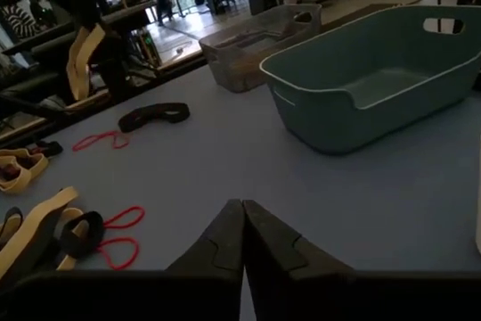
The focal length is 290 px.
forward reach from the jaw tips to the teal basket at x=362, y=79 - 31 centimetres
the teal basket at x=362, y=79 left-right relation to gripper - right
